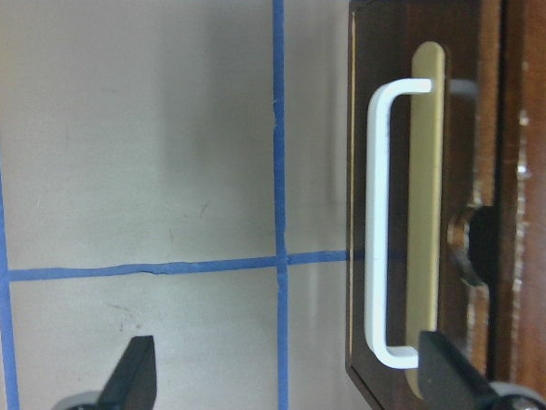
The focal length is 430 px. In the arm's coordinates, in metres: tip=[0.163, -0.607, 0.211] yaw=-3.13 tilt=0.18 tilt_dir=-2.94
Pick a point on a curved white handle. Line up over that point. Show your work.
Curved white handle: at (402, 358)
Where the gripper would land: (220, 232)
Offset right in the image ≈ 0.089 m
Offset up in the image ≈ -0.050 m
Image right, in the arm's axes = (cos(yaw), sin(yaw)) = (cos(-3.13), sin(-3.13)) = (-1.000, -0.012)
Image up, in the arm's axes = (-sin(yaw), cos(yaw)) = (0.012, -1.000)
Move = offset right · image right + offset up · image up = 0.089 · (-1.000, -0.012) + (-0.050) · (0.012, -1.000) = (-0.090, 0.049) m
New position = tip + move = (0.163, -0.607) + (-0.090, 0.049) = (0.073, -0.558) m
Length of the move = √((-0.090)² + 0.049²) = 0.102 m
Lined up to begin with (within 0.02 m)? 0.102 ≥ 0.02, so no
